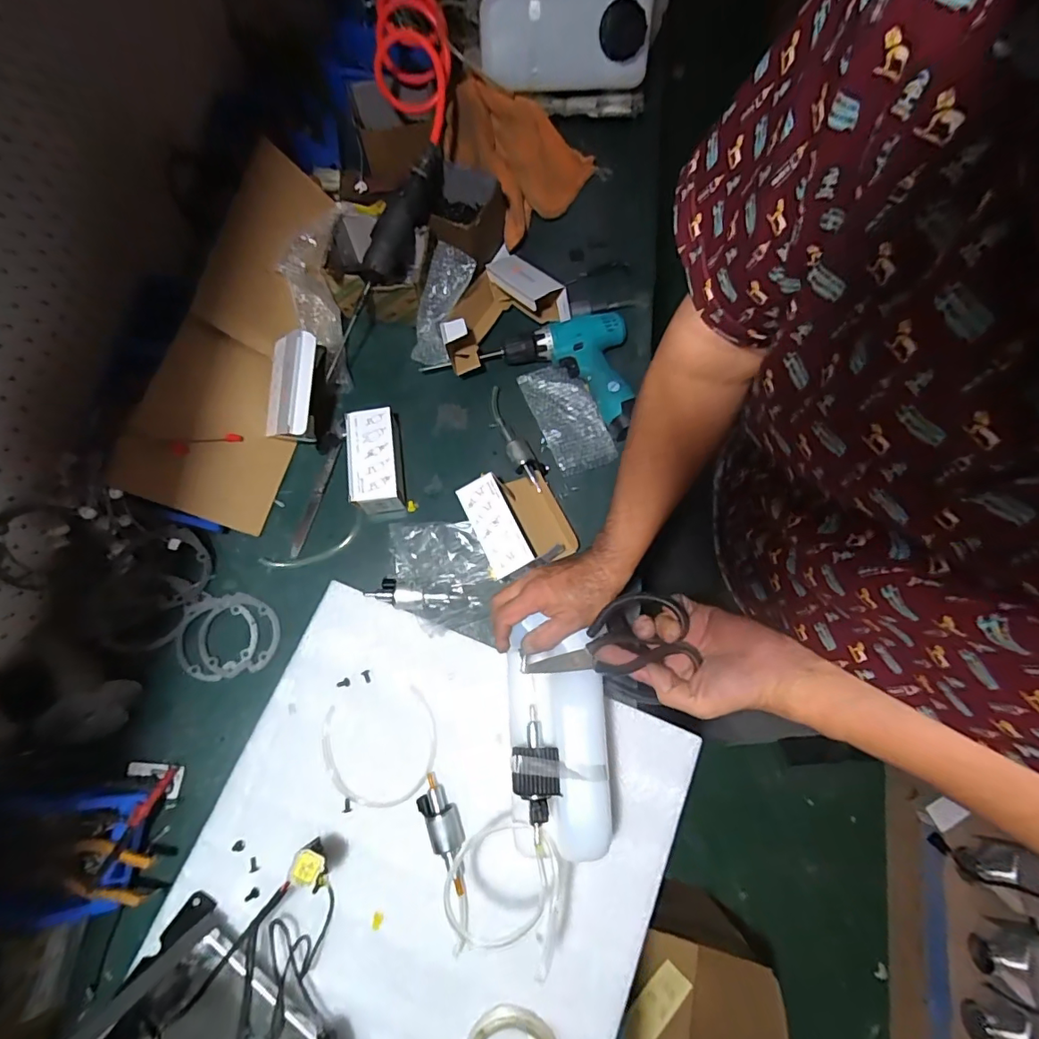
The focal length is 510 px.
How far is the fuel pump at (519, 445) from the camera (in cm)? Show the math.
Endpoints: (490, 401), (542, 487)
Real size: about 14.4 cm
Apparent size = sqrt((542 - 490)^2 + (487 - 401)^2) = 100 px
Distance from the camera = focal length * real size / apparent size = 510 * 14.4 / 100 = 73.4 cm
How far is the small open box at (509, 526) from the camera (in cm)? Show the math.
Endpoints: (485, 473), (526, 565)
Real size: about 13.3 cm
Apparent size = sqrt((526 - 485)^2 + (565 - 473)^2) = 101 px
Distance from the camera = focal length * real size / apparent size = 510 * 13.3 / 101 = 67.2 cm
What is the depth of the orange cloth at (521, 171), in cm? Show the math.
Endpoints: (463, 76), (561, 215)
Real size: about 27.8 cm
Apparent size = sqrt((561 - 463)^2 + (215 - 76)^2) = 170 px
Distance from the camera = focal length * real size / apparent size = 510 * 27.8 / 170 = 83.4 cm
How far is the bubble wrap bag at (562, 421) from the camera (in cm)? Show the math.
Endpoints: (542, 368), (592, 469)
Real size: about 16.6 cm
Apparent size = sqrt((592 - 542)^2 + (469 - 368)^2) = 113 px
Distance from the camera = focal length * real size / apparent size = 510 * 16.6 / 113 = 74.9 cm
